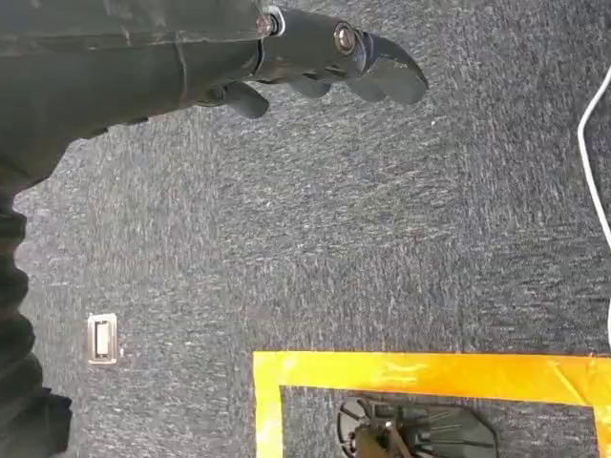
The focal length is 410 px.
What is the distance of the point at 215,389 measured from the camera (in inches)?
32.03

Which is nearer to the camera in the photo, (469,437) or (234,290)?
(469,437)

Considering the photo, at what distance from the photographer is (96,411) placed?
1.024 meters

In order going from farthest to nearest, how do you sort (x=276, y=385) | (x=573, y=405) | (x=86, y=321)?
(x=86, y=321)
(x=276, y=385)
(x=573, y=405)

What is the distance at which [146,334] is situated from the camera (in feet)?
3.071

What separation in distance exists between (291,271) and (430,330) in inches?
10.22

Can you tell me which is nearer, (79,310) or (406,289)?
(406,289)

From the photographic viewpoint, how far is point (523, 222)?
52.8cm

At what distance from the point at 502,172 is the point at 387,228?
18.4 cm

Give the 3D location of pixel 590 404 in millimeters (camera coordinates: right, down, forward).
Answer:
(346, 213, 468)

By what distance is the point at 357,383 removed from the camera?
0.640m

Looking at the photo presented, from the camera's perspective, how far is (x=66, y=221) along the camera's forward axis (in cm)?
114.7

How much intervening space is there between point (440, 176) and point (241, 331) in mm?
459

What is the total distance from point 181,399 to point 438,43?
82.3 cm

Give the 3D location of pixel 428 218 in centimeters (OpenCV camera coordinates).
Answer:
(18.2, -1.5, 59.8)

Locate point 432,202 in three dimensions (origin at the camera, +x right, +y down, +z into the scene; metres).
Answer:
(0.189, -0.039, 0.597)

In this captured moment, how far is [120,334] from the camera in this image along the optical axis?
0.987m

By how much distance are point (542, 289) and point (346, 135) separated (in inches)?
14.98

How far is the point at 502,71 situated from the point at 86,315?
1065 mm

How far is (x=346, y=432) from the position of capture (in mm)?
629

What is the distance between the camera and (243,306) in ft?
2.567

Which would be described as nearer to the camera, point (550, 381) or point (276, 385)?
point (550, 381)

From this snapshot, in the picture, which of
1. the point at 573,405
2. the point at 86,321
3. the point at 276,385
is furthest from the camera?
the point at 86,321
